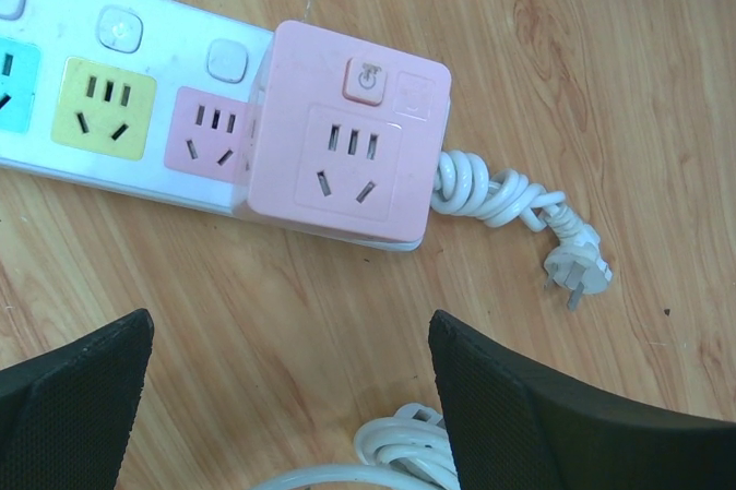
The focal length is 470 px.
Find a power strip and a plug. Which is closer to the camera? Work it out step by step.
Power strip: at (52, 92), depth ≈ 17.5 cm
Plug: at (577, 267), depth ≈ 24.9 cm
Depths: 17.5 < 24.9
Closer to the camera: power strip
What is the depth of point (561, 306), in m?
0.274
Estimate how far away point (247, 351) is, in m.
0.230
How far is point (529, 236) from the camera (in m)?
0.265
